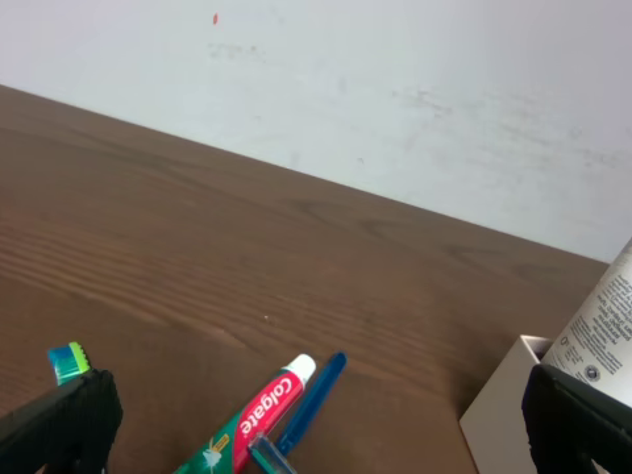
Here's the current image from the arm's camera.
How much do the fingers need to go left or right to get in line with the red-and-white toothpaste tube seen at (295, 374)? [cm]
left by 1.0 cm

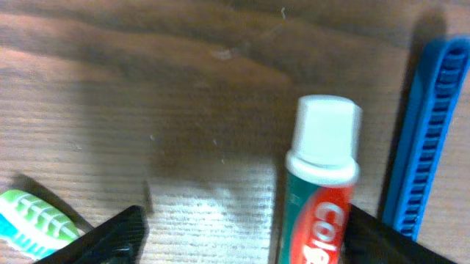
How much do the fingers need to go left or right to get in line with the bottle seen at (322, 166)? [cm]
right by 3.1 cm

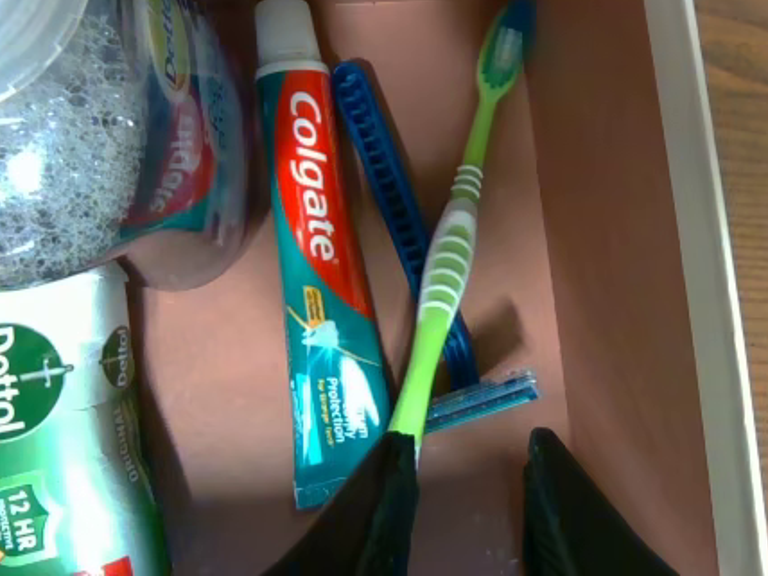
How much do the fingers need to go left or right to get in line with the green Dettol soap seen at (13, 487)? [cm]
left by 10.3 cm

